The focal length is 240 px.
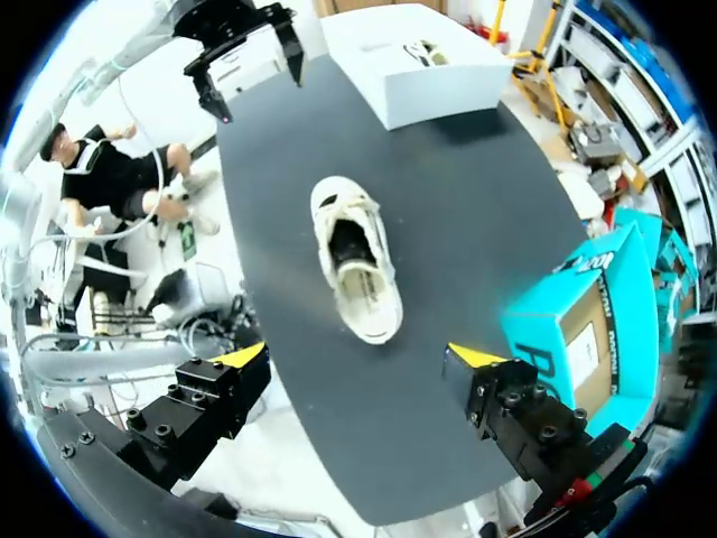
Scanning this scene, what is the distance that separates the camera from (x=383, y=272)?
12.08 inches

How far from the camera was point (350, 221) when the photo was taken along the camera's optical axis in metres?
0.32

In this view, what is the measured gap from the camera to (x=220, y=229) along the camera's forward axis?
126.9cm

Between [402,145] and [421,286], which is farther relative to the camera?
[402,145]

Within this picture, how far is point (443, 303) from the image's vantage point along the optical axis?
13.81 inches

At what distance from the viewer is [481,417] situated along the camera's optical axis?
6.5 cm

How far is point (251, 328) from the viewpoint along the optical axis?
101.9 cm

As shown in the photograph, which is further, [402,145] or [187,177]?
[187,177]

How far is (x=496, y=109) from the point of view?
0.40 meters

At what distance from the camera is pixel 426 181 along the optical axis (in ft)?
1.27

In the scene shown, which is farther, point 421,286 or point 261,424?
point 261,424

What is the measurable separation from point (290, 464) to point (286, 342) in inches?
48.41

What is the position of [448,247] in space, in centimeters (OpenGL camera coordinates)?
(14.5, 3.0, -36.4)

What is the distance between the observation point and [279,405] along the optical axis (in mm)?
982

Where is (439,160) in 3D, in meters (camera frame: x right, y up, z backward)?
(0.149, 0.194, -0.390)

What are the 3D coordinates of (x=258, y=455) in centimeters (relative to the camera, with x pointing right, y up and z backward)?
(-61.6, -116.4, -101.1)

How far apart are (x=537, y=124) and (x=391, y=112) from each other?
5.450 ft

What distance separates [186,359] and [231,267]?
533mm

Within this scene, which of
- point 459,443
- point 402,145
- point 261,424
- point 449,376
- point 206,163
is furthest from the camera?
point 206,163

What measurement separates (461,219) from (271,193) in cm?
34.8

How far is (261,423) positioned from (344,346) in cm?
115.4

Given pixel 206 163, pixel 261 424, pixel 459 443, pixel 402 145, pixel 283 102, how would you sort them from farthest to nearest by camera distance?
pixel 206 163 → pixel 261 424 → pixel 283 102 → pixel 402 145 → pixel 459 443

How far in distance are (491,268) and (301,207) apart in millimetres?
342
